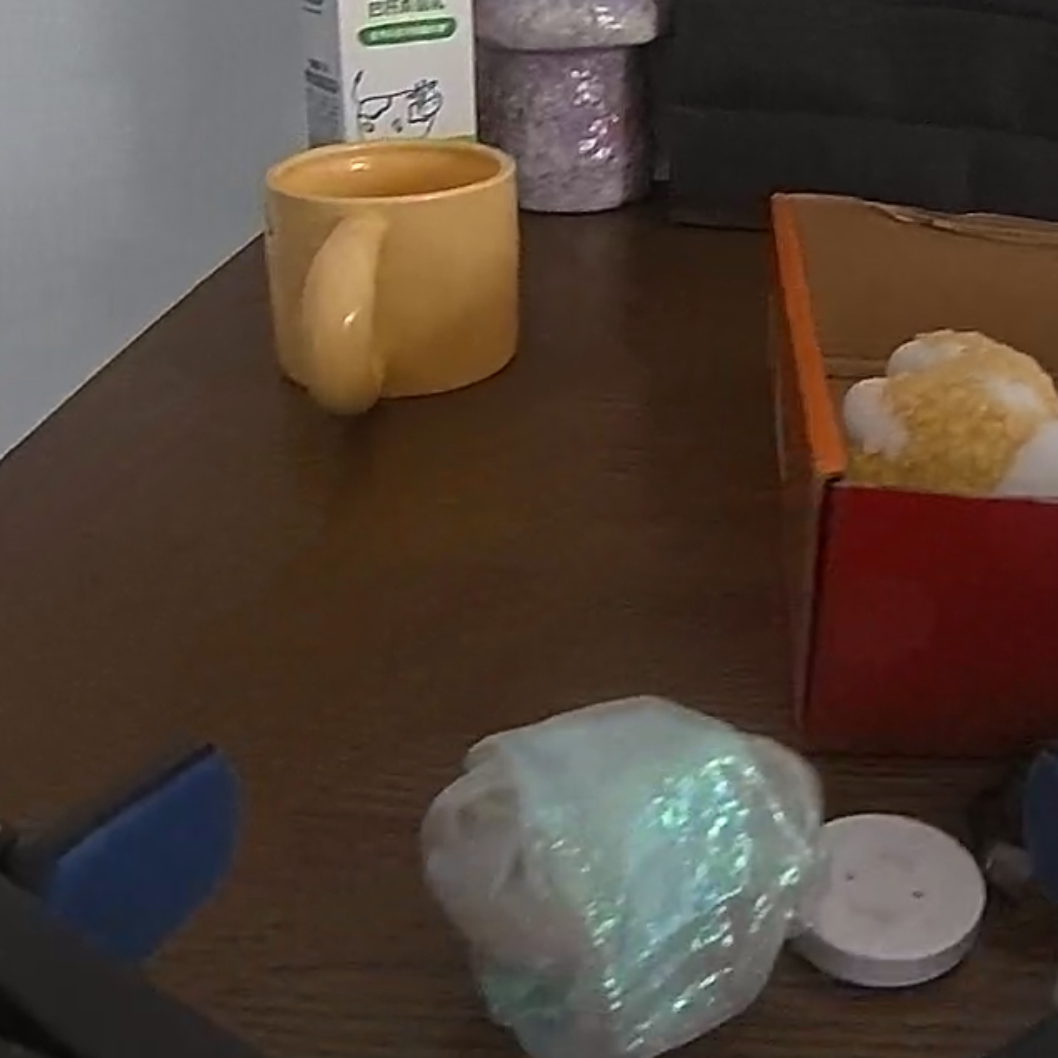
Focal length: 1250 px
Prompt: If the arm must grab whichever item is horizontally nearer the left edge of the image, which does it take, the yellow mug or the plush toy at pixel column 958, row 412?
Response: the yellow mug

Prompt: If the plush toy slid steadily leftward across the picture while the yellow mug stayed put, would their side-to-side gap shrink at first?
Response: yes

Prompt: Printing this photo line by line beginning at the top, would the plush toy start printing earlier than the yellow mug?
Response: no

